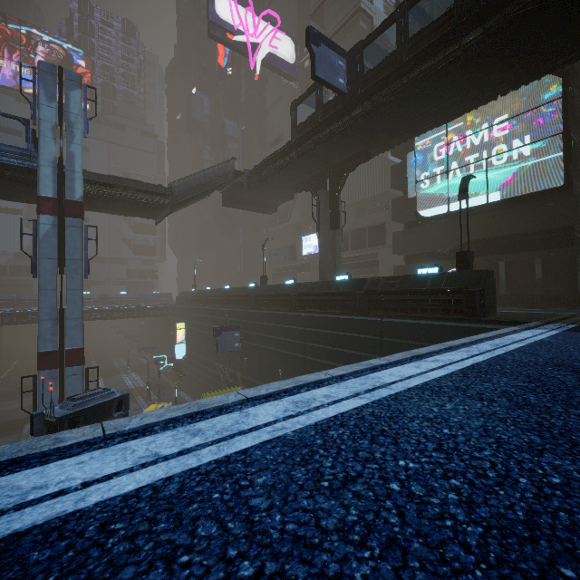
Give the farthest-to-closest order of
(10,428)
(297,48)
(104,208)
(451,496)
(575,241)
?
(297,48), (10,428), (104,208), (575,241), (451,496)

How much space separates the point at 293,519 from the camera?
1.39 m

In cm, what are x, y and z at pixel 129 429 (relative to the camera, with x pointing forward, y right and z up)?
(235, -131, -113)

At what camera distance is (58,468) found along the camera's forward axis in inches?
73.1

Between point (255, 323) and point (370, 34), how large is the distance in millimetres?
20186

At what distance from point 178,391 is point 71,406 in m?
32.8

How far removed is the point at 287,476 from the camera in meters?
1.72

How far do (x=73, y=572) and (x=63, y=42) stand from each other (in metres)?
108

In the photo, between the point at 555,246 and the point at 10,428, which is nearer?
the point at 555,246

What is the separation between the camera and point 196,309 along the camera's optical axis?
36094mm

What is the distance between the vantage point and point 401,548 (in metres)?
1.22

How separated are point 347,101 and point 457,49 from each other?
5.68 metres

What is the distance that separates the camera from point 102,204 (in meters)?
21.5

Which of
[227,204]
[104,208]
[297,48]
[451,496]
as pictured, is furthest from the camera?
[297,48]

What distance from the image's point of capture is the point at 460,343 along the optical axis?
234 inches

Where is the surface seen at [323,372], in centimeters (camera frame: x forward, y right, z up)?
(392, 45, -112)

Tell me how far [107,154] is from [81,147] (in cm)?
7286

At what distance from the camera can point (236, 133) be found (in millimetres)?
58000

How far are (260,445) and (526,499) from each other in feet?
5.07

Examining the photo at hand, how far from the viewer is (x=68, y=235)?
57.5 ft

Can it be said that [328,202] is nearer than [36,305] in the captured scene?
Yes

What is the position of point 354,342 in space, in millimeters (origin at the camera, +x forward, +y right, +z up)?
(15789, 3528, -2837)

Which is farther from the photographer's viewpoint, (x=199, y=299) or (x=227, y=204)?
(x=199, y=299)
